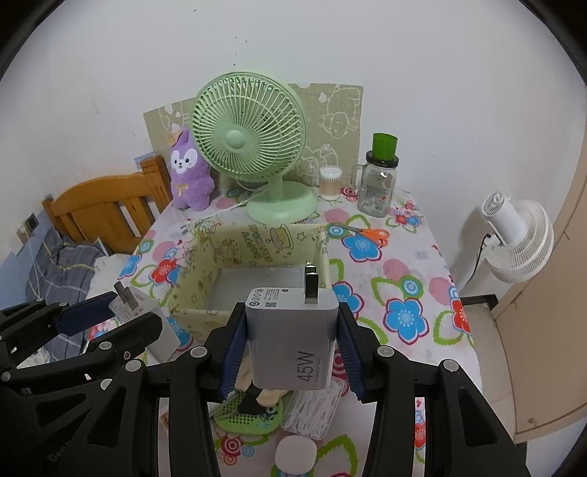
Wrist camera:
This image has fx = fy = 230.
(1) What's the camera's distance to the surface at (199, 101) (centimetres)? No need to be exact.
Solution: About 30 cm from the camera.
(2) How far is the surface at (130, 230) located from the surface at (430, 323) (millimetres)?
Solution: approx 1041 mm
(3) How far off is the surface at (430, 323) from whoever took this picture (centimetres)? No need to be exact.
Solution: Roughly 30 cm.
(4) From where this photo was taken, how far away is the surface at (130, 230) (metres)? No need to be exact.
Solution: Depth: 0.77 m.
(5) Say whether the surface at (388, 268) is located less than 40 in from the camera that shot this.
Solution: Yep
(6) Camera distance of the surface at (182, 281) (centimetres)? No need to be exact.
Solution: About 27 cm from the camera.
